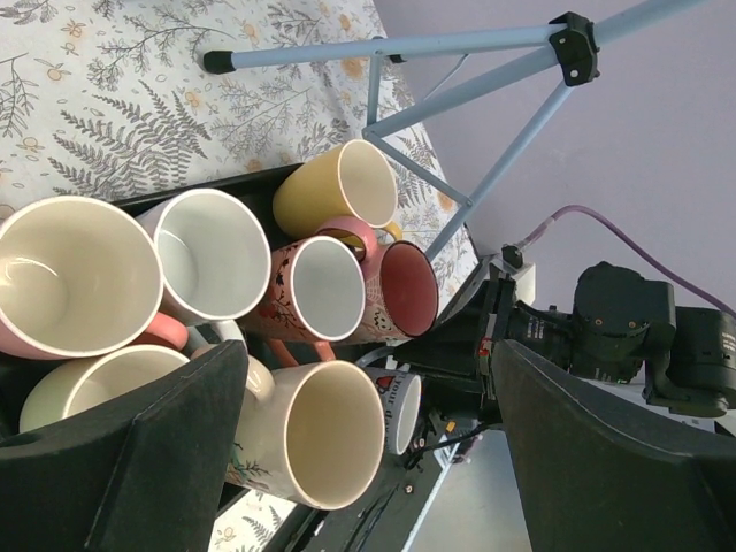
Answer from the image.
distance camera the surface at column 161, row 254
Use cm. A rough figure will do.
38
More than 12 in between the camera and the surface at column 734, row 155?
Yes.
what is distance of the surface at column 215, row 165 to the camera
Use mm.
444
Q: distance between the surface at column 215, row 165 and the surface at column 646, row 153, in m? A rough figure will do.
0.57
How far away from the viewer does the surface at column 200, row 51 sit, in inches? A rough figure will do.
18
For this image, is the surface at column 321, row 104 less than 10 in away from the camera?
No.
